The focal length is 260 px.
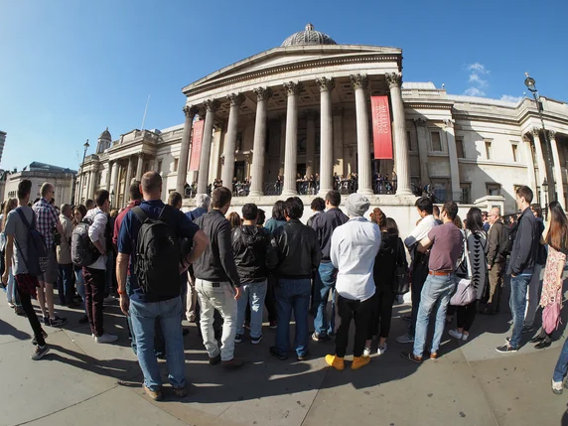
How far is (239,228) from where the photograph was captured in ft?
12.9

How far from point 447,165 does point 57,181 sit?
73328 millimetres

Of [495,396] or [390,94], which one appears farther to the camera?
[390,94]

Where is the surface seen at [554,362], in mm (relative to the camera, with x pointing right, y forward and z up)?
(3411, 3240, -1889)

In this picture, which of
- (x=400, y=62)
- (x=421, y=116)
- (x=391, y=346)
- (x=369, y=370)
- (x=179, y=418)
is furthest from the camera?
(x=421, y=116)

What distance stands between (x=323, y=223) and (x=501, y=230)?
13.1ft

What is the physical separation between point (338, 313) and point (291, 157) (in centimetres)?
1604

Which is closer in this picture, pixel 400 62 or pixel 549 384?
pixel 549 384

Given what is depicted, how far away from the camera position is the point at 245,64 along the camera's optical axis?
21.5m

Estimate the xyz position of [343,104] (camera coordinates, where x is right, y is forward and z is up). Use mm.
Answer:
(5126, 22688, 9371)

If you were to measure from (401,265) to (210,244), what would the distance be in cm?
285

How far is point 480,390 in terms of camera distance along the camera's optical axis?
275cm

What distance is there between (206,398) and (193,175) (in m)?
26.5

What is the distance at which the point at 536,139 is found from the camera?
79.0 ft

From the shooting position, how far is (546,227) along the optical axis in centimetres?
368

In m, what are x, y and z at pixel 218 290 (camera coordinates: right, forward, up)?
(-0.78, 3.19, -0.94)

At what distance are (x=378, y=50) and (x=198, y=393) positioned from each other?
70.1 ft

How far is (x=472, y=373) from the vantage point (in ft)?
10.1

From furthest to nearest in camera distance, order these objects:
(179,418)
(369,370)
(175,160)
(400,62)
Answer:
(175,160) > (400,62) > (369,370) > (179,418)

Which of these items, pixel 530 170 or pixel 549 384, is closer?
pixel 549 384

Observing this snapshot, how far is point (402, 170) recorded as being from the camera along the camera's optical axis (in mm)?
16414

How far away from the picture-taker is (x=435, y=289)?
347 centimetres

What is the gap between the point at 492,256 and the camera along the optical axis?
5.56 meters
